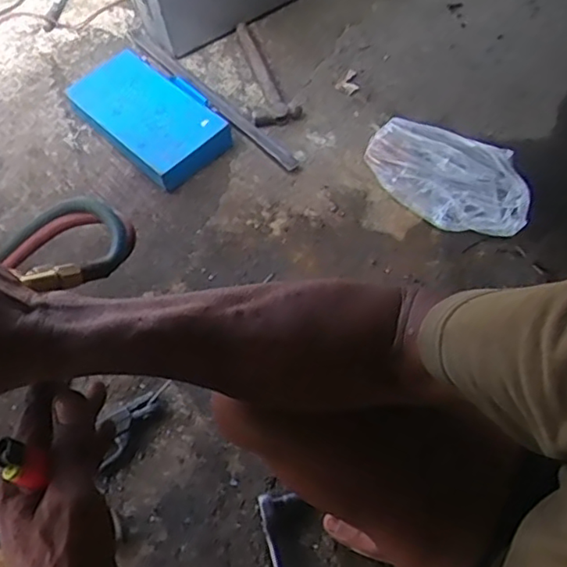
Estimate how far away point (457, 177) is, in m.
0.912
